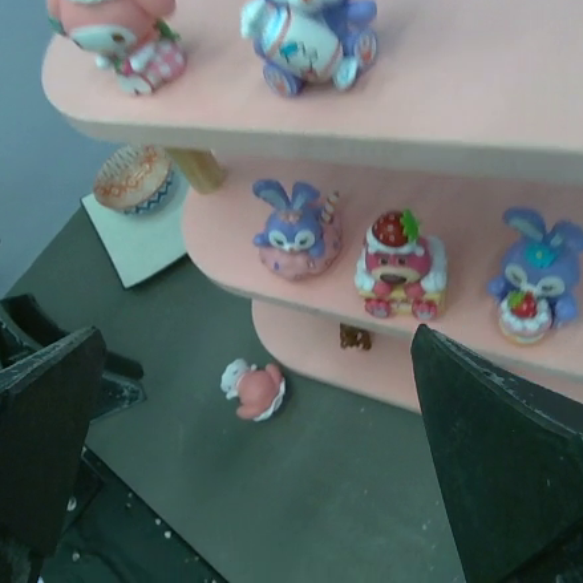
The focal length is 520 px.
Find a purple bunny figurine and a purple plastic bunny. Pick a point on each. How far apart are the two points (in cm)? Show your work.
Purple bunny figurine: at (311, 32), depth ≈ 17.8 cm
Purple plastic bunny: at (541, 264), depth ≈ 25.1 cm
Gap across the image ≈ 14.2 cm
Depth gap = 25.1 − 17.8 = 7.3 cm
Straight-line distance = √(gap across the image² + depth gap²) = √(14.2² + 7.3²) = 16.0 cm
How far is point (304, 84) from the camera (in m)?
0.20
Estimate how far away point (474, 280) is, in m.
0.31
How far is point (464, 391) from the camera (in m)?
0.11
